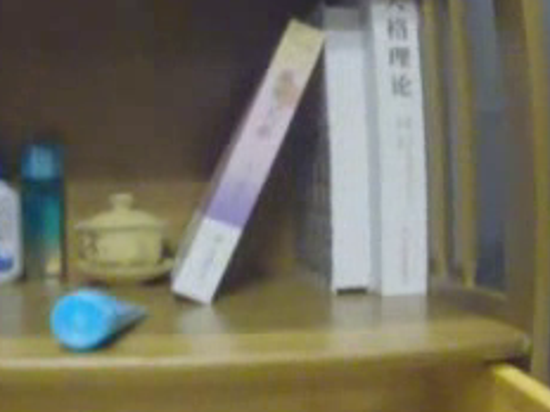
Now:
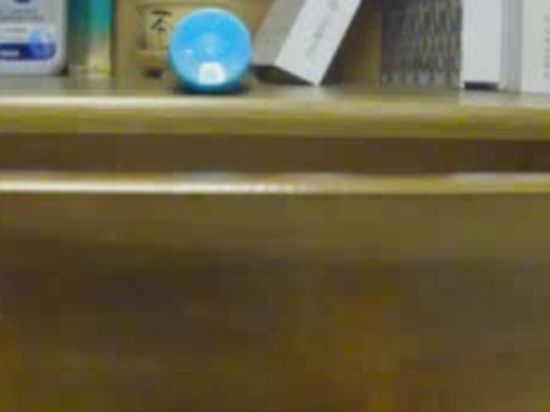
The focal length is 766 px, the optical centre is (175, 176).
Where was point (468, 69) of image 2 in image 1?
[340, 279]
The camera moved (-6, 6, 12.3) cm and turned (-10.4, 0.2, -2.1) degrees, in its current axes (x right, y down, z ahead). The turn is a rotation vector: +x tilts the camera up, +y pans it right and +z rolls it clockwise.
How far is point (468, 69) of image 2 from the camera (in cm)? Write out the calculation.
In image 1: (340, 279)
Lens distortion: too large to triangulate
Depth by eye ~ 43.5 cm
